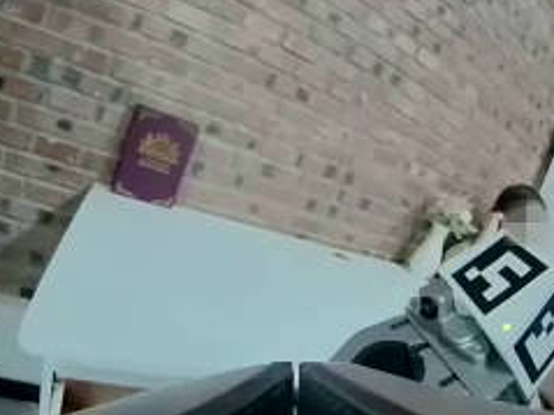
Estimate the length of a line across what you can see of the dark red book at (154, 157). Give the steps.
Real size ≈ 16.5 cm
Opposite edges: (120, 146), (186, 168)
Size in the image = √((186 - 120)² + (168 - 146)²) = 70 px
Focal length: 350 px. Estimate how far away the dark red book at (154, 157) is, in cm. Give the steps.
Depth = focal length × real size / size in the image = 350 × 16.5 / 70 = 82.5 cm
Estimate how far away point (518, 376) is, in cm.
17.6
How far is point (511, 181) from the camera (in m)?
1.453
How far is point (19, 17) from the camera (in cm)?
62.2
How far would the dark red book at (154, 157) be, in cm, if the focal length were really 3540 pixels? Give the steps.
Depth = focal length × real size / size in the image = 3540 × 16.5 / 70 = 834.4 cm
